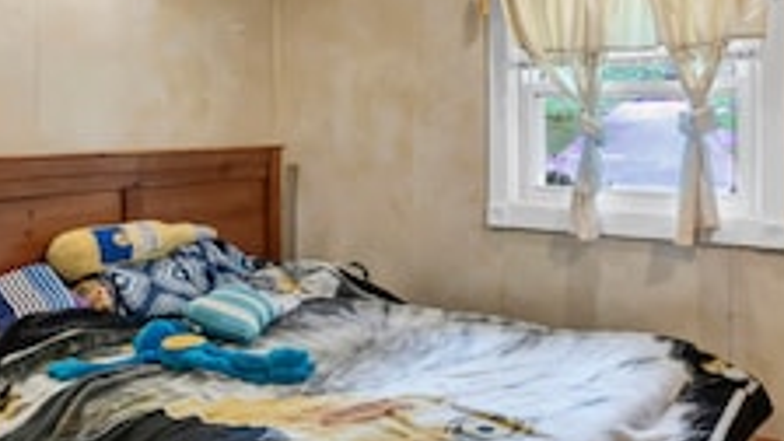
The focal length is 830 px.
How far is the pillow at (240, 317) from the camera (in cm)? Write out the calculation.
Endpoints: (183, 318), (298, 299)
Physical size ≈ 40.5 cm
Apparent size = √((298 - 183)² + (318 - 299)²) = 117 px
Distance from the camera = focal length · physical size / apparent size = 830 · 40.5 / 117 = 287.3 cm
